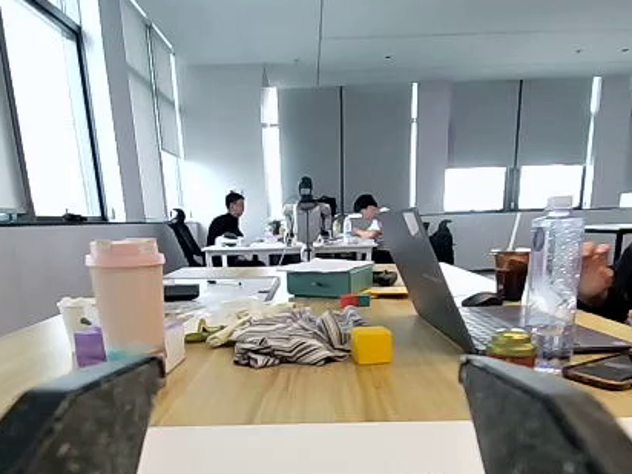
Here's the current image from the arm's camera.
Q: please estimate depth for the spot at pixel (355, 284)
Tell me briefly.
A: The depth of the spot at pixel (355, 284) is 37.9 inches.
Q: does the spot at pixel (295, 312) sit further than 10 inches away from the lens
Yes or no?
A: yes
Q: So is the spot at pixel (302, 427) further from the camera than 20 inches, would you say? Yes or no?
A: no
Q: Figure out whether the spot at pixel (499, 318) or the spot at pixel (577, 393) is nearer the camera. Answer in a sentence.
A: When the spot at pixel (577, 393) and the spot at pixel (499, 318) are compared by distance to the camera, the closer is the spot at pixel (577, 393).
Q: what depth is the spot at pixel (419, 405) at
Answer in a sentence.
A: The z-distance from the camera to the spot at pixel (419, 405) is 17.4 inches.
